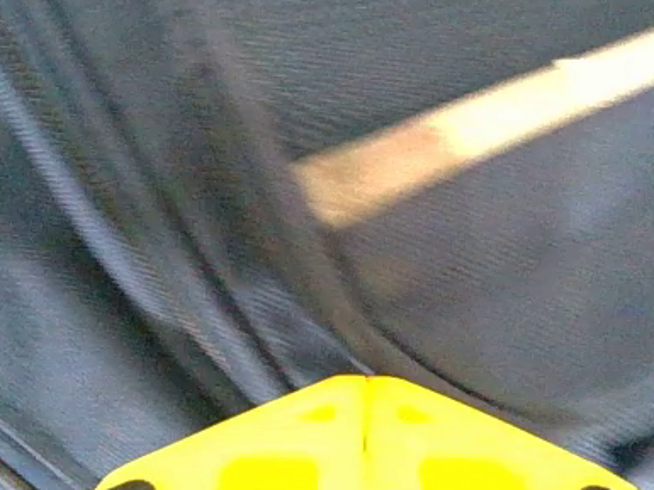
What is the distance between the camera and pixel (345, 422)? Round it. It's roughly 3 in from the lens.
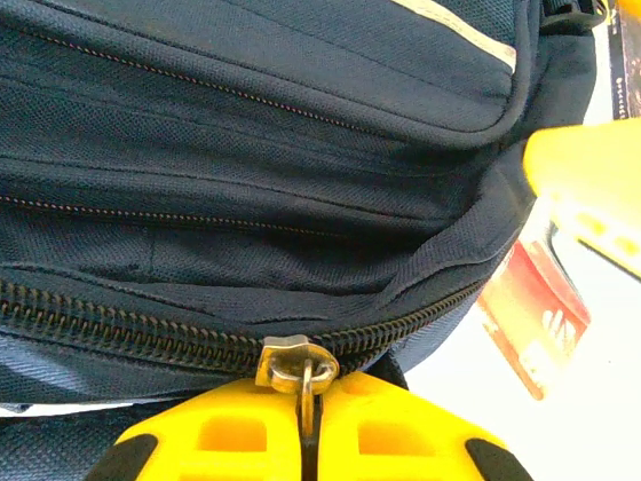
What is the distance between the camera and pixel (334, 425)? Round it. It's roughly 3 in from the lens.
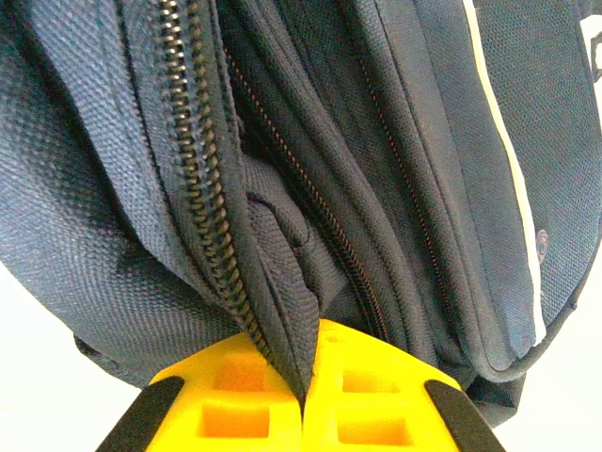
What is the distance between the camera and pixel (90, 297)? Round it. It's roughly 3 in from the lens.
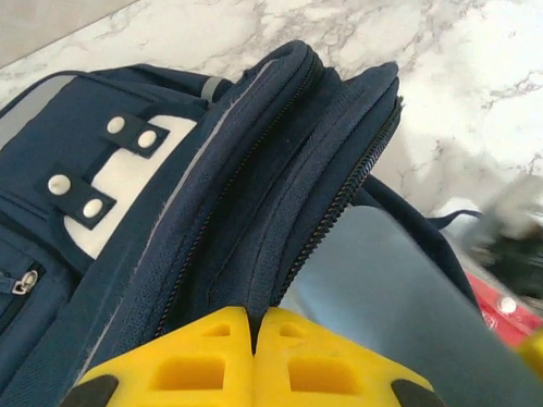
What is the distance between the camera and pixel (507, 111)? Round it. It's roughly 17 in from the lens.
